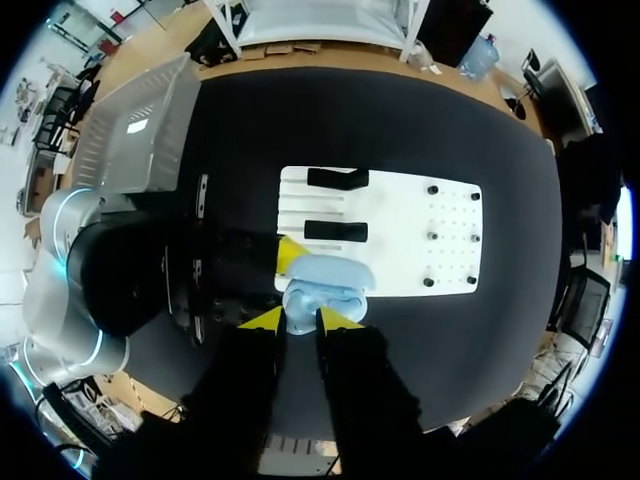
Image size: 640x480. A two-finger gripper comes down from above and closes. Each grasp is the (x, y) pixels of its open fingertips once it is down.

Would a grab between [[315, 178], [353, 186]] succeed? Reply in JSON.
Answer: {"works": false, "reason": "too_narrow"}

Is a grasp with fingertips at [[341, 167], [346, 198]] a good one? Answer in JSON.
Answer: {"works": true}

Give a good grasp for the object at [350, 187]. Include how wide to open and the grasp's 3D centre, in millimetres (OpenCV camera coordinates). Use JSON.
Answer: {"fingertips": [[335, 199], [336, 166]], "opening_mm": 41, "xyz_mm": [34, -61, 249]}

